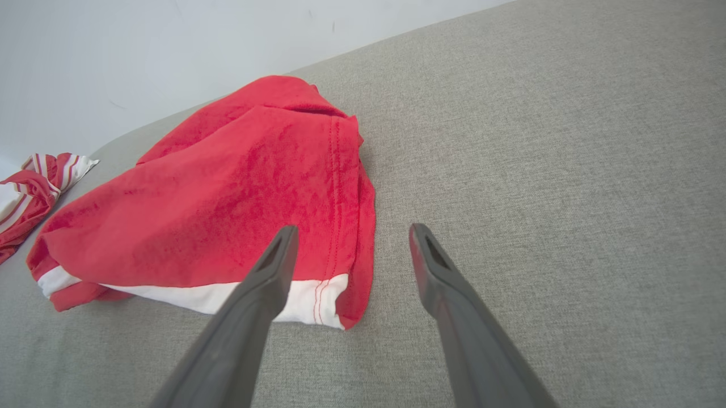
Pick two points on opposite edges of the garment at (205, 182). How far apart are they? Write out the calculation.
Physical size ~ 16.2 cm
Opposite edges: (197, 310), (210, 104)
Apparent size = sqrt((210 - 197)**2 + (310 - 104)**2) = 206 px
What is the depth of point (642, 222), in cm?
14.5
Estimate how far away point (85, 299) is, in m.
0.208
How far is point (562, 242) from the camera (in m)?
0.153
